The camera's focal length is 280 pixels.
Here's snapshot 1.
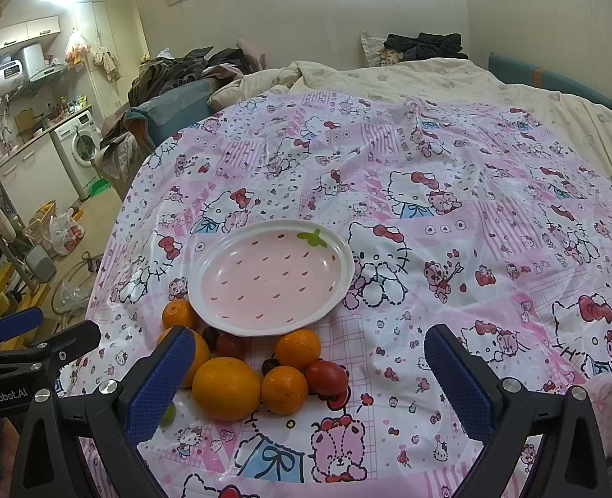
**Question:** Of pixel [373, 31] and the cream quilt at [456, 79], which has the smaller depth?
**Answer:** The cream quilt at [456, 79]

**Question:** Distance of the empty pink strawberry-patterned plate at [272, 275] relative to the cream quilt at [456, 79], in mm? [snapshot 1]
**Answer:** Approx. 1178 millimeters

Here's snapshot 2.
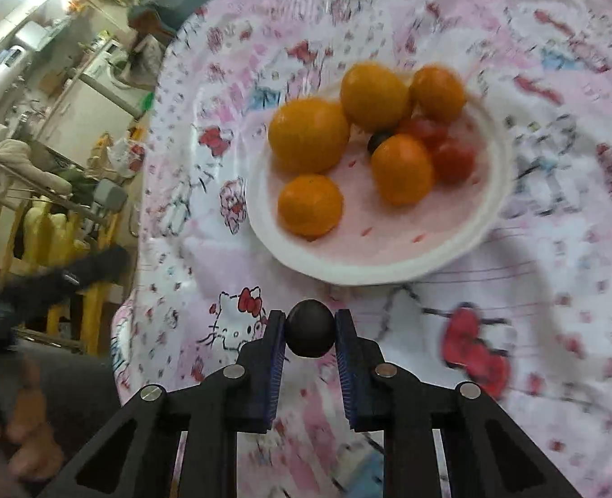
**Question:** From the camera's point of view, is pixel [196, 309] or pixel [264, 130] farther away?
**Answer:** Pixel [264, 130]

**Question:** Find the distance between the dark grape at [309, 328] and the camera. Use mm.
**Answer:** Approx. 113 millimeters

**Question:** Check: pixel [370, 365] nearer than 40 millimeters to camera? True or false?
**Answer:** False

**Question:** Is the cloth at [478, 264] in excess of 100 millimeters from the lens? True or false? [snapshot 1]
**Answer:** True

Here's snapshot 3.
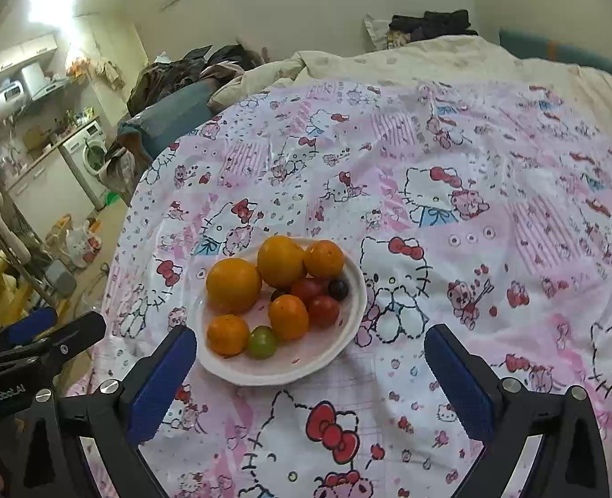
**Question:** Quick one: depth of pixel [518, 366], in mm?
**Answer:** Approx. 172 millimeters

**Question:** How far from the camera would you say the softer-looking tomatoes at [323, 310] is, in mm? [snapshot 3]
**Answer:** Approx. 265 millimeters

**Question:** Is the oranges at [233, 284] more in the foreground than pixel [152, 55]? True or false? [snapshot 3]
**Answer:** True

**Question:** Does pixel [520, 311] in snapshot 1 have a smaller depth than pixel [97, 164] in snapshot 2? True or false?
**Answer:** True

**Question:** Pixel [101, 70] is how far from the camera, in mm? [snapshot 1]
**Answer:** Approx. 1891 millimeters

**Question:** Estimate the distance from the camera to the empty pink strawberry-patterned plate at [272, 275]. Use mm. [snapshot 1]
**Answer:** Approx. 353 millimeters

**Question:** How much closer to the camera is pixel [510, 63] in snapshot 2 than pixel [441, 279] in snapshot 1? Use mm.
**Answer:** 142 millimeters

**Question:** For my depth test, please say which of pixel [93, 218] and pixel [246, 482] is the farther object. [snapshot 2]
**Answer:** Pixel [93, 218]

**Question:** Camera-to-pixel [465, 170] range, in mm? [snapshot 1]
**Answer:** Approx. 425 millimeters

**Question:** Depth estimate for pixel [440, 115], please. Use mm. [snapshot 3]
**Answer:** Approx. 490 millimeters

